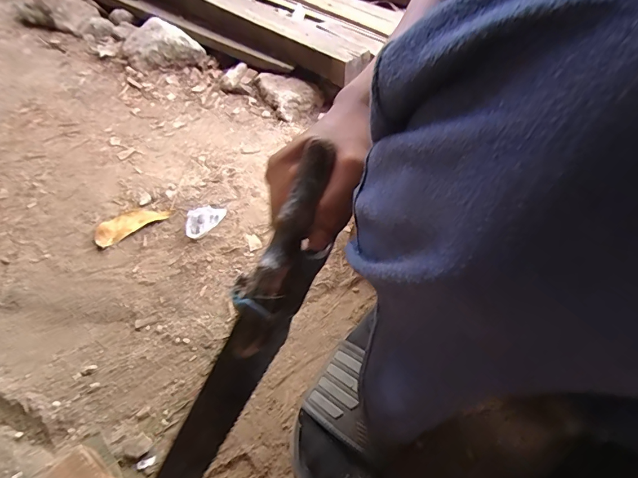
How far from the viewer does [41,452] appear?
43.0 centimetres

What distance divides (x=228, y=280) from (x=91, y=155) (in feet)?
1.239

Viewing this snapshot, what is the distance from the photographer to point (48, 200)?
64.9 centimetres

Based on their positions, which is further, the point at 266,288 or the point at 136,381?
the point at 136,381

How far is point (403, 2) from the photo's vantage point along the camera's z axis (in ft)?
3.401

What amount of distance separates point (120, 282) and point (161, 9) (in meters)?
0.672

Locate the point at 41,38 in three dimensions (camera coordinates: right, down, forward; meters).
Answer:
(-0.627, -0.454, 0.941)

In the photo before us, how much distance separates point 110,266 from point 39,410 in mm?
187

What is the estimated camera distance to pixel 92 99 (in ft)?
2.761

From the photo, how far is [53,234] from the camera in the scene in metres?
0.603

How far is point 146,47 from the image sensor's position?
0.879 m

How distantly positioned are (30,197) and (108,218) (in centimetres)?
14.9

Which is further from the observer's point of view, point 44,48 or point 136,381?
point 44,48

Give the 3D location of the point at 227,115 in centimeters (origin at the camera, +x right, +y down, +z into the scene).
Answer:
(-17.5, -23.6, 79.5)

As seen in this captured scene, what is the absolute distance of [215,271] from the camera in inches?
21.83

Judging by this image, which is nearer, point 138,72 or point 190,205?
point 190,205

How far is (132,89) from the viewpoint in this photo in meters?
0.856

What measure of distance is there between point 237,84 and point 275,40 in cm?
11.6

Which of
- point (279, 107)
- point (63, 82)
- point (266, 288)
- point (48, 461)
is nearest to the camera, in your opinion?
point (266, 288)

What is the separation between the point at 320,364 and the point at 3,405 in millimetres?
350

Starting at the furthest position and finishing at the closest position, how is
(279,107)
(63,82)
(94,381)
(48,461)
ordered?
1. (63,82)
2. (279,107)
3. (94,381)
4. (48,461)

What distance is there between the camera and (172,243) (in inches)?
23.16

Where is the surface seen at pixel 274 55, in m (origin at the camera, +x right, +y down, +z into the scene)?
(-0.087, -0.363, 0.823)
